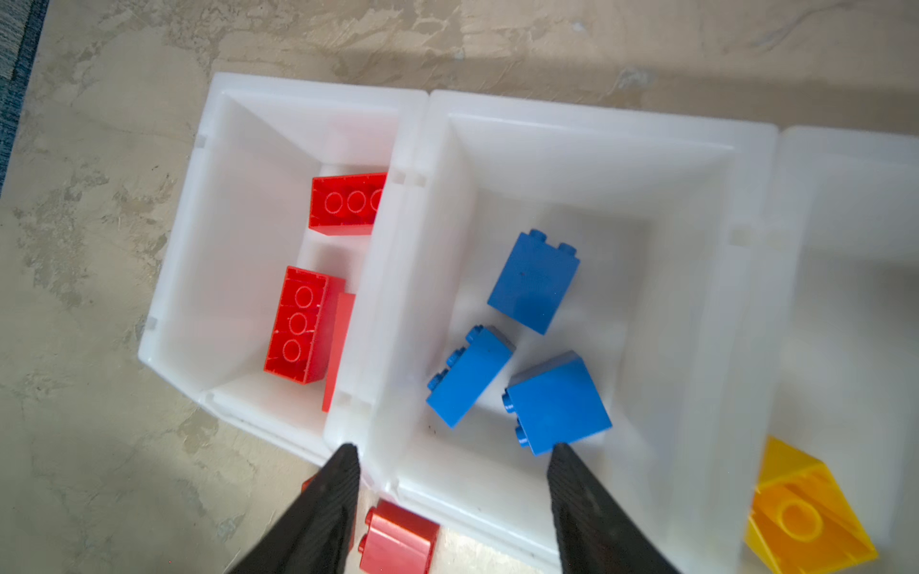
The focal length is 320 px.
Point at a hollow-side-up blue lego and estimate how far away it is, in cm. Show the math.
Position in the image: (553, 401)
Opposite edges: (517, 420), (595, 387)
Apparent size = sqrt((595 - 517)**2 + (420 - 387)**2) = 85 px
Real size ~ 3.9 cm
Depth = focal length * real size / apparent size = 320 * 3.9 / 85 = 14.7 cm
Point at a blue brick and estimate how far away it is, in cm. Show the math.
Position in the image: (537, 273)
Opposite edges: (515, 319), (551, 246)
Apparent size = sqrt((551 - 515)**2 + (319 - 246)**2) = 81 px
Real size ~ 3.8 cm
Depth = focal length * real size / apparent size = 320 * 3.8 / 81 = 15.0 cm
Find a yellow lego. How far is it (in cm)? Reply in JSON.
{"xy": [805, 533], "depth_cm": 11.9}
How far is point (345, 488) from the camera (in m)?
0.084
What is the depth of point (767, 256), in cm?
9.9
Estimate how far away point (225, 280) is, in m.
0.185
